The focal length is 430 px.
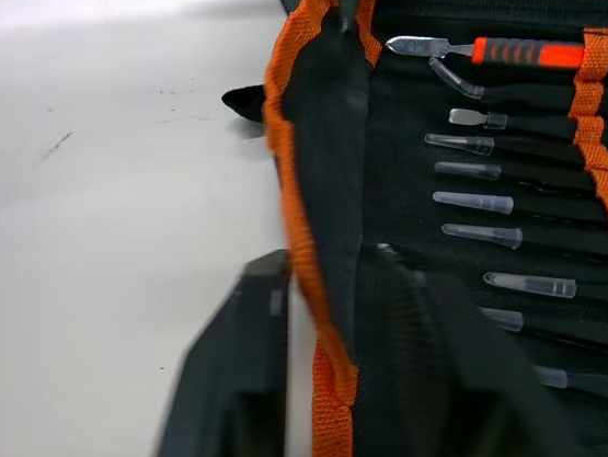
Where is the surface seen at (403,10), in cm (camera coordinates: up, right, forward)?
(8.6, 3.9, 17.5)

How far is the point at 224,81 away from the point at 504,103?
0.376ft

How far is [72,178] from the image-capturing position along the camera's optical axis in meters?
0.153

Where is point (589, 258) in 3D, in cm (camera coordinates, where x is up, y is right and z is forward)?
(-0.9, 9.0, 13.9)

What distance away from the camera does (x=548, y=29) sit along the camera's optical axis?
17.0cm

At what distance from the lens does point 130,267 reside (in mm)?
133

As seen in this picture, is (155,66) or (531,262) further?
(155,66)

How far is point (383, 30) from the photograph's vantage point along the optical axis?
17.7 cm

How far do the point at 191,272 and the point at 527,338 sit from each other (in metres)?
0.100

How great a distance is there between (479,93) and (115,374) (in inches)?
6.35

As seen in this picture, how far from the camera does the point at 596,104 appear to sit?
6.59 inches

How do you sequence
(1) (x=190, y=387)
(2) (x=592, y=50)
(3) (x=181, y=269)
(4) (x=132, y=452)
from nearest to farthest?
(1) (x=190, y=387), (4) (x=132, y=452), (3) (x=181, y=269), (2) (x=592, y=50)

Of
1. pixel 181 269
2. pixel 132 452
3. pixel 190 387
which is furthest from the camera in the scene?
pixel 181 269

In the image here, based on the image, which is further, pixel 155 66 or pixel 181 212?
pixel 155 66

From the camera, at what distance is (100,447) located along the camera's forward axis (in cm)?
10.3

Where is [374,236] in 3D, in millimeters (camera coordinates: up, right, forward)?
(-3, 22, 140)

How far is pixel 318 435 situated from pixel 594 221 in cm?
11.2

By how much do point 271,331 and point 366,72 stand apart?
0.428 ft

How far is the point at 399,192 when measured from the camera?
0.151 m

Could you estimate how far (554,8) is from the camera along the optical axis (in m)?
0.168

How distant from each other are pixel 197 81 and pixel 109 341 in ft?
0.384

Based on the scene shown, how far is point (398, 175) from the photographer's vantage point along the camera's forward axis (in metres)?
0.156
